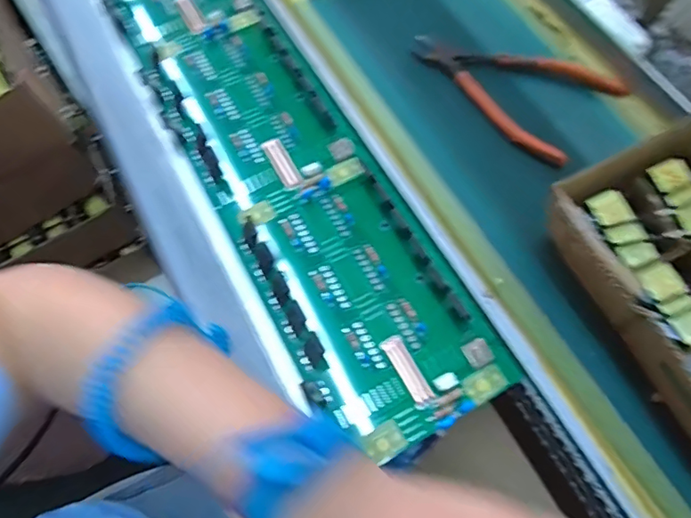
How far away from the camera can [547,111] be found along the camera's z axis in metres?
0.402

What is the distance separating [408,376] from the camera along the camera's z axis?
0.327 meters

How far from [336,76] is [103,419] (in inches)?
11.92

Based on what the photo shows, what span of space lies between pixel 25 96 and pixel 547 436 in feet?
1.406

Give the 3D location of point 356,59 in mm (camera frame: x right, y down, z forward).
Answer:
(9, -163, 424)

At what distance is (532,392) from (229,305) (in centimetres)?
20.2

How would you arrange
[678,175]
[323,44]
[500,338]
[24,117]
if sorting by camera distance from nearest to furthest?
[678,175] < [500,338] < [24,117] < [323,44]

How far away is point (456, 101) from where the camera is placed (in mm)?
402

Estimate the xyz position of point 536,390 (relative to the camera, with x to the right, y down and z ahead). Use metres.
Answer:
(0.119, 0.082, 0.325)

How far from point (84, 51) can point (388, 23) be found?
253 millimetres

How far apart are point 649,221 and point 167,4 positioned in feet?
1.391

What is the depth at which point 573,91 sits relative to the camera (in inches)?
16.27

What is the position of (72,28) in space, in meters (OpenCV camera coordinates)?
(-0.232, -0.197, 0.443)

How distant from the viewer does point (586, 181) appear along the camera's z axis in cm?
29.4

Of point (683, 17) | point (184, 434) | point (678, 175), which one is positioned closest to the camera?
point (184, 434)

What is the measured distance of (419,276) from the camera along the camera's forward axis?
0.354 m

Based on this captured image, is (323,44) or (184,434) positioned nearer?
(184,434)

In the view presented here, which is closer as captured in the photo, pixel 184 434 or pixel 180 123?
pixel 184 434

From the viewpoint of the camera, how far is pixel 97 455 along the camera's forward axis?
967 mm

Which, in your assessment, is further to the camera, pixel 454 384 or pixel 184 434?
pixel 454 384

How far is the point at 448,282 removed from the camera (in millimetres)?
353

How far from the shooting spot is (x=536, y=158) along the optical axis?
1.240 feet

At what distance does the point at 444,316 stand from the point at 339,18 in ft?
0.886
